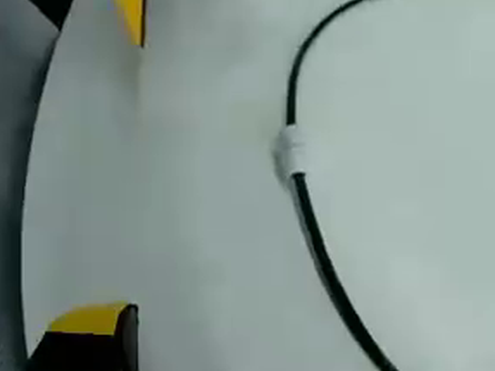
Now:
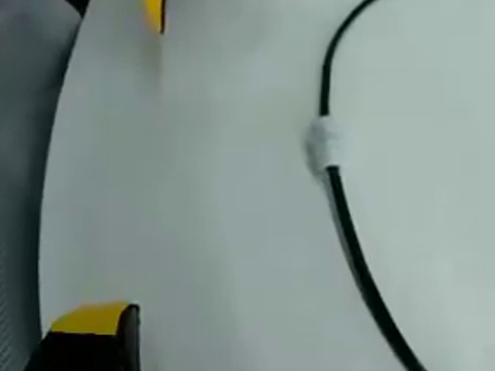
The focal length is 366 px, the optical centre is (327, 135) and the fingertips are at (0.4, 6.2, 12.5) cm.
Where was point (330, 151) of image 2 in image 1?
[295, 158]
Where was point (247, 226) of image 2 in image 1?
[219, 234]
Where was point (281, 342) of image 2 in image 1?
[257, 347]
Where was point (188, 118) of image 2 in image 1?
[164, 128]
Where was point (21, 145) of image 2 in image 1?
[2, 158]
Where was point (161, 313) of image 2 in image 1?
[149, 316]
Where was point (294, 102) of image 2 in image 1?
[263, 112]
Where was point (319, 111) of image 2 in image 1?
[286, 120]
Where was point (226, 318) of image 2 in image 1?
[206, 323]
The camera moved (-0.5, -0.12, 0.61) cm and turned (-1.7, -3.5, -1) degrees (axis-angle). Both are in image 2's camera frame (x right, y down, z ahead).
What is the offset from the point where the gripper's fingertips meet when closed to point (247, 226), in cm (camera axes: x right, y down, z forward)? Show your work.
Match in image 1: (219, 234)
Lens distortion: small
Without the rotation = (219, 234) rotated by (1.7, 3.5, 1) degrees = (242, 219)
Disparity in y = 219 − 226 = -7 px, too small to triangulate
Depth by eye ≈ 19.6 cm
Right of the camera ≈ -4.5 cm
Down from the camera ≈ 5.1 cm
From the fingertips = (right, down, depth) − fingertips = (-4.5, 5.1, 19.6) − (0.4, 6.2, 12.5) = (-4.9, -1.1, 7.1) cm
Would the fingertips close on that exact spot? no
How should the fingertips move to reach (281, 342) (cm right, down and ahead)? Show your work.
Match in image 1: (257, 347)
Lens distortion: too large to triangulate
Depth by eye ≈ 15.8 cm
Right of the camera ≈ -2.2 cm
Down from the camera ≈ 10.2 cm
From the fingertips = (right, down, depth) − fingertips = (-2.2, 10.2, 15.8) − (0.4, 6.2, 12.5) = (-2.6, 4.0, 3.3) cm
Would the fingertips close on that exact spot? no
